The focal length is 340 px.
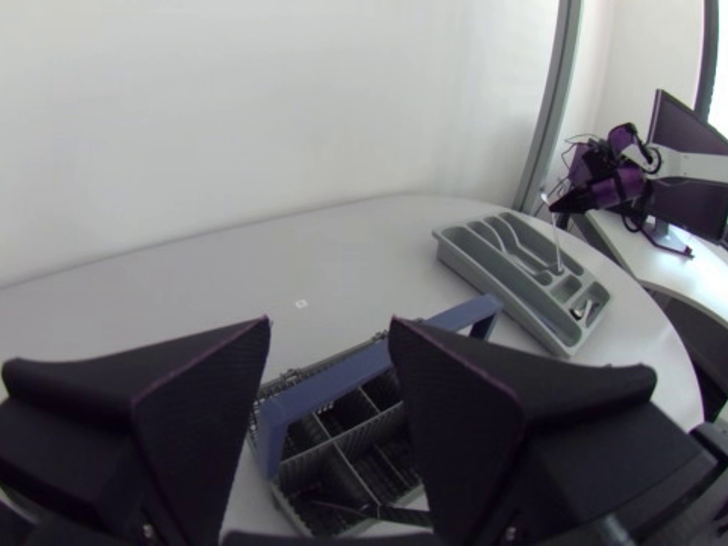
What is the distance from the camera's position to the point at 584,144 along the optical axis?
3.844 ft

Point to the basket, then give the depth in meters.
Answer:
[375, 361], 0.202 meters

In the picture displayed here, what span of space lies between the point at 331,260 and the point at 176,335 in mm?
314

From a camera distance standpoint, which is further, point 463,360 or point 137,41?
point 137,41

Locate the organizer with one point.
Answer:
(467, 249)

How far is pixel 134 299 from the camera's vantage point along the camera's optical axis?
474 millimetres

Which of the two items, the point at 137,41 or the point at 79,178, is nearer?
the point at 137,41

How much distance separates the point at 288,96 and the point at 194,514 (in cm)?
68.8

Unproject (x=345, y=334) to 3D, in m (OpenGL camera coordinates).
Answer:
(-0.027, -0.091, -0.502)

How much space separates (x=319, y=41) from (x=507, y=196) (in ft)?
3.520

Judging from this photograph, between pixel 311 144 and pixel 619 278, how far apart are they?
86.5 centimetres

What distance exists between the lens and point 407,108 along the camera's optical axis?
797mm

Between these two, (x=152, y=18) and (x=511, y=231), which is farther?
(x=511, y=231)

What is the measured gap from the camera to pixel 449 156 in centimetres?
99.6

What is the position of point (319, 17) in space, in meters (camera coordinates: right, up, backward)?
(-0.076, 0.497, -0.533)

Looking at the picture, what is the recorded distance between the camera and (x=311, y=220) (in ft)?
2.460

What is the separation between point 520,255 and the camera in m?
0.729

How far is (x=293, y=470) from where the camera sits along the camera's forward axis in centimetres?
24.5

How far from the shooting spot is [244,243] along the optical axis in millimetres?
644
